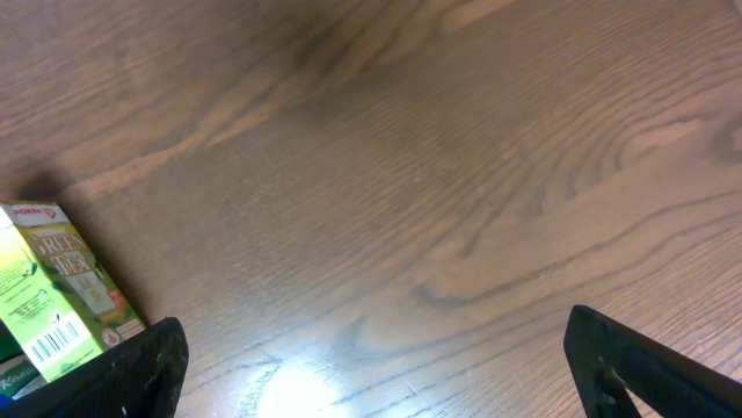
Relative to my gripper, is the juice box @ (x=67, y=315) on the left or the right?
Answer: left
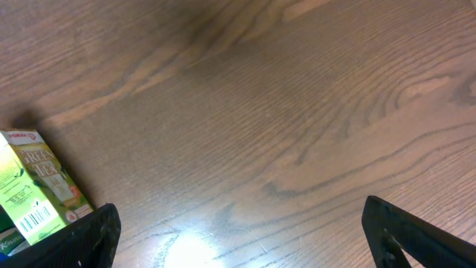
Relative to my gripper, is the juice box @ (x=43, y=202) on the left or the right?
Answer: left
